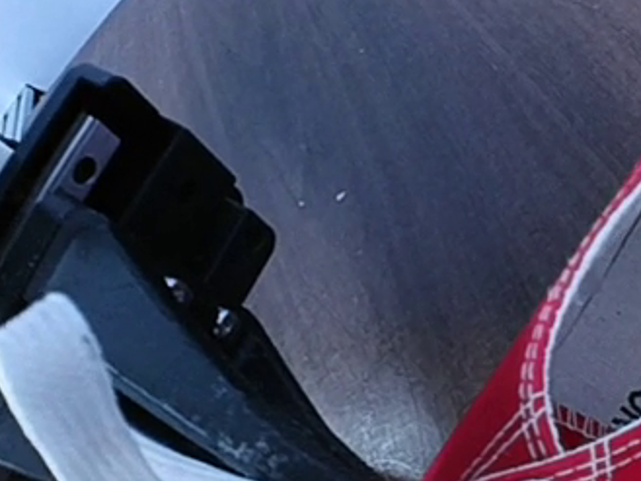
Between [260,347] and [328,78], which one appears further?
[328,78]

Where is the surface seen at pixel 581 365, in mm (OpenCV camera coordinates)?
(57, 28, 137)

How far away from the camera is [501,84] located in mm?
226

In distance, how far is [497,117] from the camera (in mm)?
222

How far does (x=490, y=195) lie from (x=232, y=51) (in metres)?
0.21

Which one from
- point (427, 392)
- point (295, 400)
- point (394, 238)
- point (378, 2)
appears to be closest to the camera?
point (295, 400)

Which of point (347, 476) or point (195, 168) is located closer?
point (347, 476)

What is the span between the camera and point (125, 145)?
5.43 inches

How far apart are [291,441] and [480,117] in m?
0.16

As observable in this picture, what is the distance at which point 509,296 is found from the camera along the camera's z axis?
19.5 centimetres

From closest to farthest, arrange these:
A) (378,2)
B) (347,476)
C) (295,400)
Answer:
(347,476) < (295,400) < (378,2)

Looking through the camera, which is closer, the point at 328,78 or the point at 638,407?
the point at 638,407

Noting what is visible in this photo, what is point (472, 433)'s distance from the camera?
0.12 meters

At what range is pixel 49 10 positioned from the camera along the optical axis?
0.59 metres

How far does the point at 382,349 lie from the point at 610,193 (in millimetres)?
91

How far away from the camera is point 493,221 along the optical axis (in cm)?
20.9

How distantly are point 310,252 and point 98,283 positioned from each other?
15.5 centimetres

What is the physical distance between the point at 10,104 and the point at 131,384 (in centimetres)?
65.4

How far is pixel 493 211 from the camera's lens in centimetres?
21.0

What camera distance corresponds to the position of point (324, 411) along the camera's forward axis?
0.752 ft

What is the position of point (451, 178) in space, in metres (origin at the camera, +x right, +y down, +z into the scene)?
(0.045, -0.022, 0.227)

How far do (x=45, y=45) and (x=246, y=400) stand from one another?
61.9cm

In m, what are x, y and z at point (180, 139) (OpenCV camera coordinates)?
(-0.032, -0.022, 0.146)
